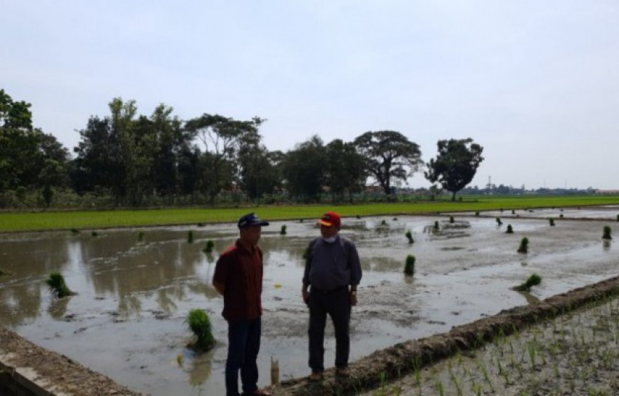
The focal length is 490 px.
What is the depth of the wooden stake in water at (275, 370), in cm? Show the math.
Edge pixels: (274, 357), (274, 384)
Real size ~ 27.4 cm
Size in the image = 384 - 357 = 27 px
Distance from the camera = focal length * real size / size in the image = 490 * 27.4 / 27 = 497.3 cm
